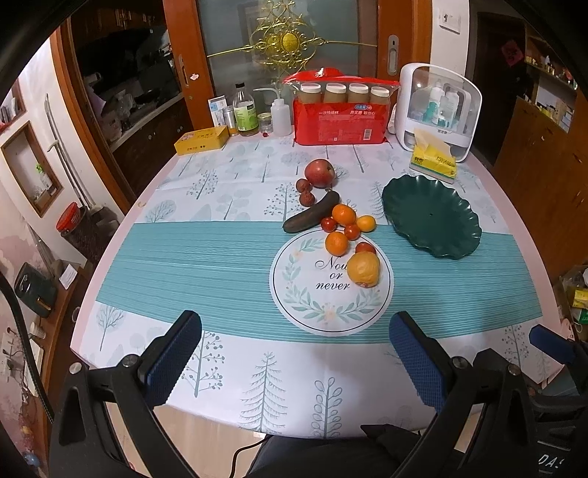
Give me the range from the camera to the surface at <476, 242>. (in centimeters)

Approx. 34.2 cm

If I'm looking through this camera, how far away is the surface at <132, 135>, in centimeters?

Approx. 111.4 cm

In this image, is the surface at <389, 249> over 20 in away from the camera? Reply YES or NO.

NO

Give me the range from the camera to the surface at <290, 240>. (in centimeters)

Approx. 41.0 cm

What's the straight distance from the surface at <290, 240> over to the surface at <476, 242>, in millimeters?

Approx. 377 mm

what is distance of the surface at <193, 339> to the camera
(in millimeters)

Approx. 97 mm

